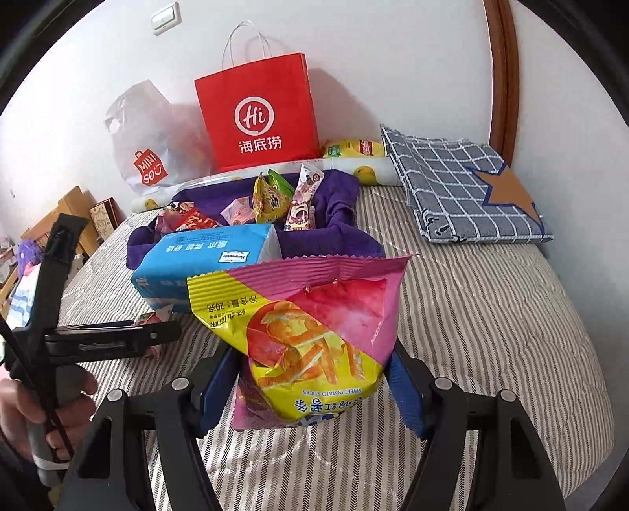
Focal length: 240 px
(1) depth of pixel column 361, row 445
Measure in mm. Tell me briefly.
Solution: Maybe 138 millimetres.
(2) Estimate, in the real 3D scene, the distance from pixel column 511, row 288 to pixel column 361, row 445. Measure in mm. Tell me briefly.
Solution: About 243 millimetres apart.
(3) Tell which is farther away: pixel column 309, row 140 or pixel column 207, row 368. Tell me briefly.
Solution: Pixel column 309, row 140.
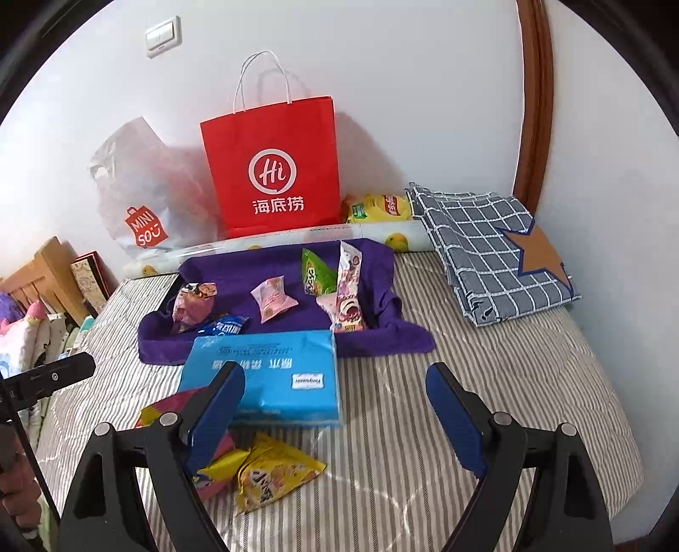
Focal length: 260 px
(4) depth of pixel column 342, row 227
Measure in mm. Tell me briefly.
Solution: Maybe 442 millimetres.
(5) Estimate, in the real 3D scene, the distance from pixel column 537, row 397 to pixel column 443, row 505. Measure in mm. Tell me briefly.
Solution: About 171 millimetres apart.
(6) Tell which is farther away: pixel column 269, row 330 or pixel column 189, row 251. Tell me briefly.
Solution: Pixel column 189, row 251.
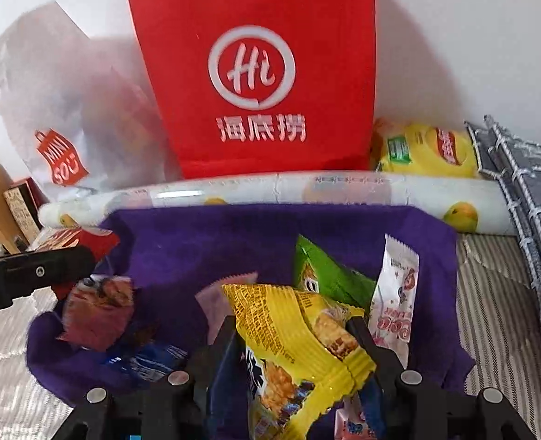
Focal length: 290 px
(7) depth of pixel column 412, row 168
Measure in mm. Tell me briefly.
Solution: Maybe 285 millimetres.
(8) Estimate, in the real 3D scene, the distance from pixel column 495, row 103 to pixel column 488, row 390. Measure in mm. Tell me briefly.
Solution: About 407 millimetres apart.
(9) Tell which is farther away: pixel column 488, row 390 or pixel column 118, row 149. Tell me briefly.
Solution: Pixel column 118, row 149.
